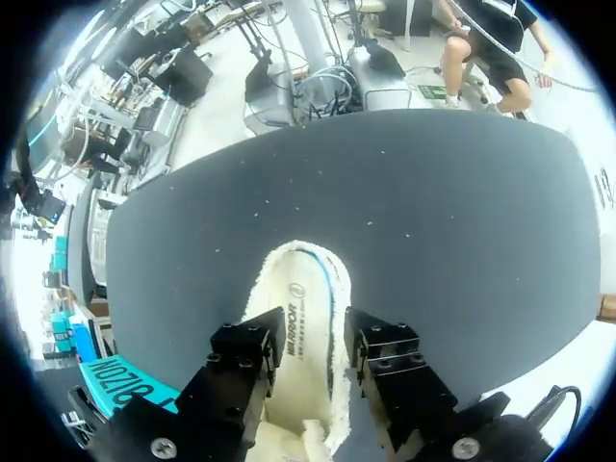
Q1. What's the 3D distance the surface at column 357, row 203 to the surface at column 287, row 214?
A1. Estimated: 7.1cm.

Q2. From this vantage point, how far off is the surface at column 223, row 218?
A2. Maybe 22.5cm.

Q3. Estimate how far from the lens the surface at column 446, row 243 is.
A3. Estimated at 16.6cm.

